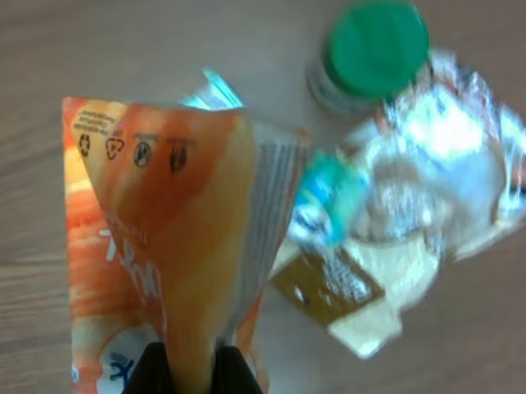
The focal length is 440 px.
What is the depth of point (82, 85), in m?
0.382
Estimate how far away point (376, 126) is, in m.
0.355
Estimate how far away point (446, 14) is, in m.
0.361
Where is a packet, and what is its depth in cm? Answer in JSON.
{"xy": [464, 175], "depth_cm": 33.8}
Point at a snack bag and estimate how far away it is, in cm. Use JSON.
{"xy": [185, 173], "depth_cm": 7.1}
